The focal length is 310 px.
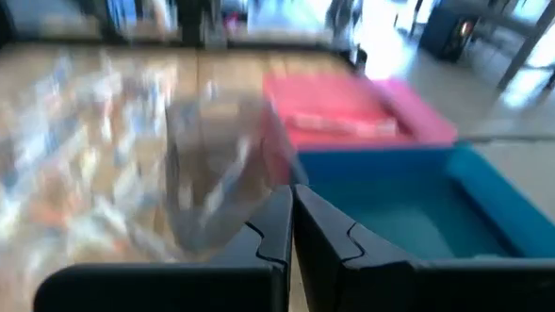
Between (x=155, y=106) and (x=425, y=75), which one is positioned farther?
(x=425, y=75)

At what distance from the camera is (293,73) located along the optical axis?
0.672 meters

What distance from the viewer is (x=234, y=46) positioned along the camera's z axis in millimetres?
718

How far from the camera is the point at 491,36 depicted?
3020mm

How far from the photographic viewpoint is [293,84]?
0.518 m

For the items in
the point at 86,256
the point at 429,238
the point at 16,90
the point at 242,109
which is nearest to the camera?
the point at 86,256

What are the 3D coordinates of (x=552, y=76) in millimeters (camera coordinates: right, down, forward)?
(2559, -737, 2881)

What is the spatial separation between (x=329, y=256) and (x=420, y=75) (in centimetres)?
323.6

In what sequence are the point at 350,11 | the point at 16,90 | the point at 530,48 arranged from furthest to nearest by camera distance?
the point at 350,11 > the point at 530,48 > the point at 16,90

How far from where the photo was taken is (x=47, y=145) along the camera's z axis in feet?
1.271

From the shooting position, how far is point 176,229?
28.6 centimetres

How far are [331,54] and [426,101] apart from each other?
2.084 metres

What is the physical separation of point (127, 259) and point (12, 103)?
367 mm

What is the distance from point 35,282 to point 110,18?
0.566 m

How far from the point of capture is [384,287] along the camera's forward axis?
4.1 centimetres

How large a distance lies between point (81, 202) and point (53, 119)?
0.171m

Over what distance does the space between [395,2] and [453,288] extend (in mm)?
4947

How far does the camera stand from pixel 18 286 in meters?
0.262

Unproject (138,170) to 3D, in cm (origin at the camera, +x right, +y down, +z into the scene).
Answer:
(-17.8, 1.8, 38.7)

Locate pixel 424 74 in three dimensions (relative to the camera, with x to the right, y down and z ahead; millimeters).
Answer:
(1400, -774, 2933)

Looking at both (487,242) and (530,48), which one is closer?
(487,242)

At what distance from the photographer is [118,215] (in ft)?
1.029

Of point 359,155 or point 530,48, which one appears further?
point 530,48
